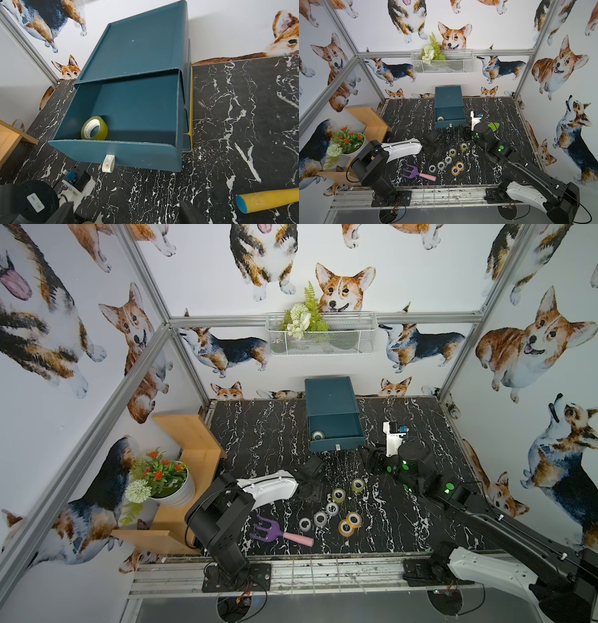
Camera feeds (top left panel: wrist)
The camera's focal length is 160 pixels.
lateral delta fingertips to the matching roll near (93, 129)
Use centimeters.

Looks like 6.4 centimeters left.

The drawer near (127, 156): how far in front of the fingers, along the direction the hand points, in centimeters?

Something like 10.7 centimeters.

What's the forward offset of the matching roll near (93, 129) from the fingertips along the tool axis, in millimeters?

Estimated 204 millimeters.

